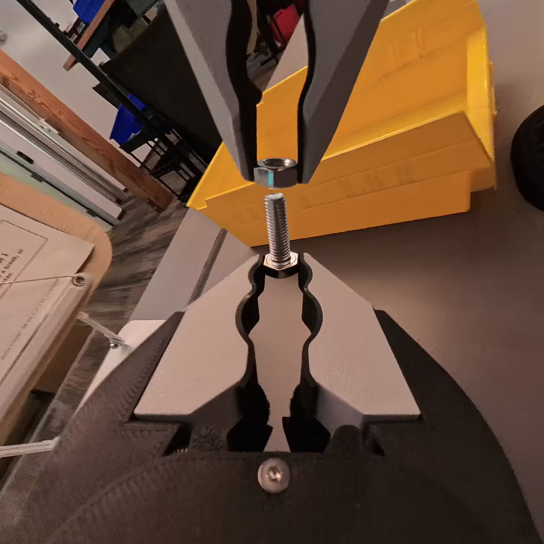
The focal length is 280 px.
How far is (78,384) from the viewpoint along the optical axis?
2.103 meters

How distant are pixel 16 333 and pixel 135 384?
0.279 meters

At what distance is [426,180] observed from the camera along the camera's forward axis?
0.701 feet

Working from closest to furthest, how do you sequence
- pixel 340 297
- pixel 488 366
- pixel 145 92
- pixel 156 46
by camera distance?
pixel 340 297
pixel 488 366
pixel 145 92
pixel 156 46

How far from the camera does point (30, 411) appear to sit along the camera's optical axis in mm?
2129

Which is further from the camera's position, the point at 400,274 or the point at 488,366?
the point at 400,274

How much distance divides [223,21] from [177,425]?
0.355 feet

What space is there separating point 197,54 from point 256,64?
5020 mm

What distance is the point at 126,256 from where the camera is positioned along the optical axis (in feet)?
9.843

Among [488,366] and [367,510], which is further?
[488,366]

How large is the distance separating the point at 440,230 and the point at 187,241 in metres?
0.431

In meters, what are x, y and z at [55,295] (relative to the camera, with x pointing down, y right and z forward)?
(0.024, -0.213, 0.286)

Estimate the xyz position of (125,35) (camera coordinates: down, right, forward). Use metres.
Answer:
(-1.752, -1.077, 2.186)

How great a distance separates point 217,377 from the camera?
7.2 centimetres

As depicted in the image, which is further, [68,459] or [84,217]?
[84,217]

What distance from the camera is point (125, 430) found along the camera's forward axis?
61mm

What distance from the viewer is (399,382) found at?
6.8 cm

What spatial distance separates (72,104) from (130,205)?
1665mm

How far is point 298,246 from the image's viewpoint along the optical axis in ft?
1.118

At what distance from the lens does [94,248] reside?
0.327m

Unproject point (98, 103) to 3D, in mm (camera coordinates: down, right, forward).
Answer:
(-2567, -2618, 4479)

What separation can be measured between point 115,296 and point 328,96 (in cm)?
290.2

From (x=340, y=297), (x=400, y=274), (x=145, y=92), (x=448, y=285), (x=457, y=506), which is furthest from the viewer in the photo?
(x=145, y=92)
